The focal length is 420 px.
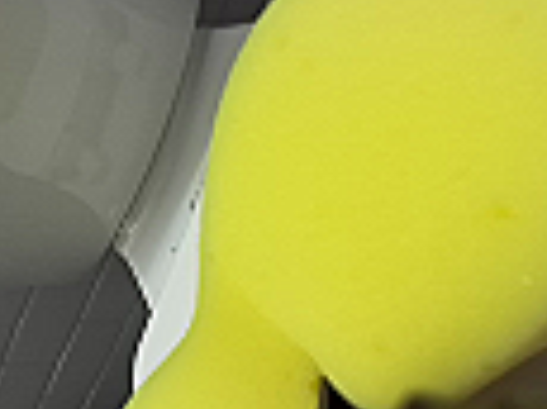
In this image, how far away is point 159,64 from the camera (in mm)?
323

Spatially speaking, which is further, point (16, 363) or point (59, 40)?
point (16, 363)

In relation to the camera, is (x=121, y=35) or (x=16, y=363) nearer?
(x=121, y=35)

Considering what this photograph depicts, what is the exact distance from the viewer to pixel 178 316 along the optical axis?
249 millimetres

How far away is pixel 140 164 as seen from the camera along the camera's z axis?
0.347 m

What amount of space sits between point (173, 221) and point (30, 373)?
0.512m

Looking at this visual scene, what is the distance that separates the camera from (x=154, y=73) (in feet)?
1.059

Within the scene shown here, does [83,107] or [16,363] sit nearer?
[83,107]

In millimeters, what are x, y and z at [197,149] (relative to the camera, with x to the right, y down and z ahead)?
(-60, -44, 334)

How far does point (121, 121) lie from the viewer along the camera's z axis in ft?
1.063

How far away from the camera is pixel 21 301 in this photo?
0.595 m

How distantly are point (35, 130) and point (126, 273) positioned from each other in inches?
16.32

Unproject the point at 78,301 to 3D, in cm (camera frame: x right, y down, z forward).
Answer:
(-29.9, 15.0, 64.7)

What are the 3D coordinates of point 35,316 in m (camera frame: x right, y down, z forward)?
(-0.348, 0.164, 0.620)

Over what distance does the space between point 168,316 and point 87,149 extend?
0.493 feet

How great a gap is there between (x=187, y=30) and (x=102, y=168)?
0.423ft

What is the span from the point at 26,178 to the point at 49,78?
0.252 feet

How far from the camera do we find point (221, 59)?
1.088ft

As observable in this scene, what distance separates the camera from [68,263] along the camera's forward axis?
1.257 feet

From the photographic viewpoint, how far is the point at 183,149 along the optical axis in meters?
0.343

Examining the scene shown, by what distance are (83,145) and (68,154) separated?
0.012 m
